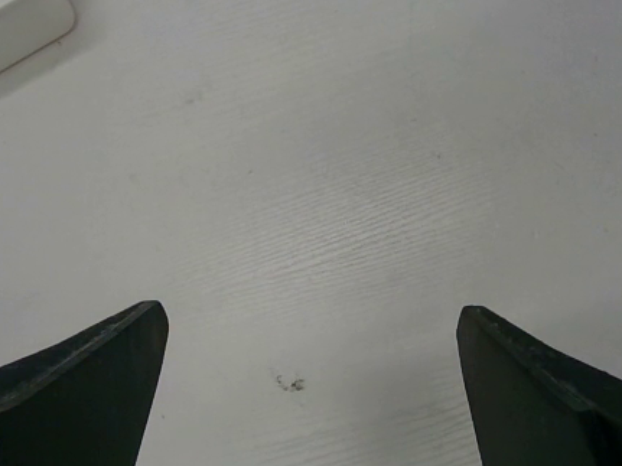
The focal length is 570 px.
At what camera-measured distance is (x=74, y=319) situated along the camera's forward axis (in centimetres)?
35.3

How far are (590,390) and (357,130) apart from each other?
264 millimetres

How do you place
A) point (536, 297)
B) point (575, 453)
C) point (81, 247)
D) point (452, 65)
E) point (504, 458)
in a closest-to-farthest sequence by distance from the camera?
point (575, 453) → point (504, 458) → point (536, 297) → point (452, 65) → point (81, 247)

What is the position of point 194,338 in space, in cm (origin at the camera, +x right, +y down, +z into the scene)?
(-7.0, 6.3, 33.8)

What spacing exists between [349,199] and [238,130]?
81 mm

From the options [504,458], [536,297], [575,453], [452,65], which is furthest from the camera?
[452,65]

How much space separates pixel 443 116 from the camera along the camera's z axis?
0.327 metres

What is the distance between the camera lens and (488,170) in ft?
1.045

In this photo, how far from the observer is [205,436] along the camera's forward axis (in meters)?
0.330

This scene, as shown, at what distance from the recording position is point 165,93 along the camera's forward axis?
1.178 feet

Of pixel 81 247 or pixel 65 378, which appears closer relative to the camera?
pixel 65 378

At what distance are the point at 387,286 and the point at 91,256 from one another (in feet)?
0.605

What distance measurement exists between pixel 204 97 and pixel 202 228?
8.2cm

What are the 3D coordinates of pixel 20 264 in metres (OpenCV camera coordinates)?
(-0.185, 0.020, 0.364)

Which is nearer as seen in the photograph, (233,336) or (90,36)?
(233,336)

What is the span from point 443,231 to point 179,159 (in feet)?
0.544

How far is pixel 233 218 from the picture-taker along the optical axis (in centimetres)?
34.2

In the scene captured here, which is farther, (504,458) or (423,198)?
(423,198)

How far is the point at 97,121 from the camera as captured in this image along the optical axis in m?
0.365

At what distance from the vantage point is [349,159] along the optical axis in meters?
0.334

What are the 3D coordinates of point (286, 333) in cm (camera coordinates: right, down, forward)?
(-1.4, 5.9, 32.9)

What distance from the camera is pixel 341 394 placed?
0.319 m

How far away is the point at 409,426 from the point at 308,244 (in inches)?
4.66
